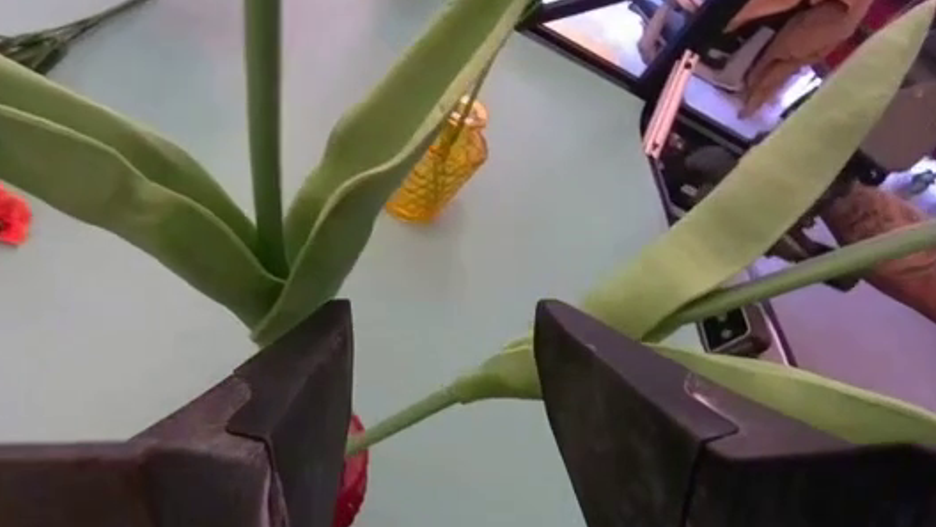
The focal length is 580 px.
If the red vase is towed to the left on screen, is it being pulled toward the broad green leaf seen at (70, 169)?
yes

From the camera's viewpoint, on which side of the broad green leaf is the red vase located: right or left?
right

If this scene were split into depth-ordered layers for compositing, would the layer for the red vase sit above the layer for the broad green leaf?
no

